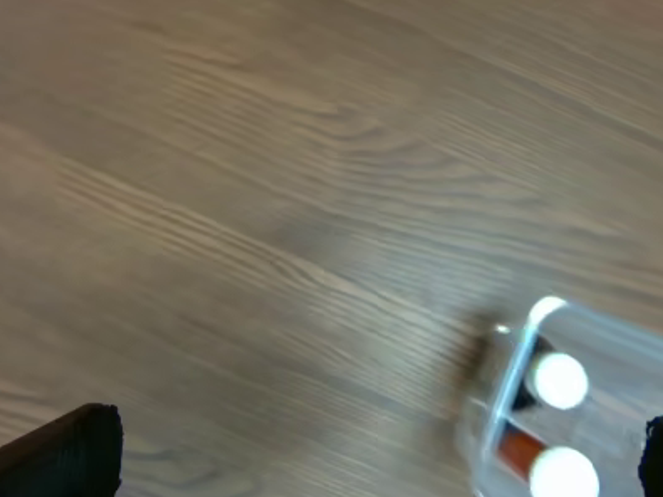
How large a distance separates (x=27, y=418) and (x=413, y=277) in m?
0.292

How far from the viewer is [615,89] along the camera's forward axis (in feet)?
1.461

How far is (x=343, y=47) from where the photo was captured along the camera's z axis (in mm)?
442

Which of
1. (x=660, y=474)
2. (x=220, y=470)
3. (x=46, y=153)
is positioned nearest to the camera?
(x=660, y=474)

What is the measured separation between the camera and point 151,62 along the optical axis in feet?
1.427

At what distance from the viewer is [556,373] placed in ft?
0.979

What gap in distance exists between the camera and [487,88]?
1.448ft

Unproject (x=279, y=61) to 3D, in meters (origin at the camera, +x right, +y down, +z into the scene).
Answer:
(-0.040, -0.149, 0.438)

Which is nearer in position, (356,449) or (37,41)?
(356,449)

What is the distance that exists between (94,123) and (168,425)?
231 mm

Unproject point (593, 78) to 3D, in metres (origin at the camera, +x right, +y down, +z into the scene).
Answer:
(0.225, -0.146, 0.446)

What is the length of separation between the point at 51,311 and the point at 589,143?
0.439m

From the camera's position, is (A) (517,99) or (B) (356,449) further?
(A) (517,99)

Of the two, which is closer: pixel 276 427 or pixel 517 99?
pixel 276 427

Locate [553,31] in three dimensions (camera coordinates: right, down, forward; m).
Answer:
(0.191, -0.187, 0.450)

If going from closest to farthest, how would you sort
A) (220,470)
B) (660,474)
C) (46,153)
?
(660,474), (220,470), (46,153)

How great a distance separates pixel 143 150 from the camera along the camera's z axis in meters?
0.426

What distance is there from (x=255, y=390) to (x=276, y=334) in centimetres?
4.2

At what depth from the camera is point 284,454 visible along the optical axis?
400 mm

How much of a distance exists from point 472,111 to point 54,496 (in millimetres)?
416

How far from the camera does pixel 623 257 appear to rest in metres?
0.427

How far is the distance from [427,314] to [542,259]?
10.5 centimetres

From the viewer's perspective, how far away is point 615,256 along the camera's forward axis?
0.427 metres
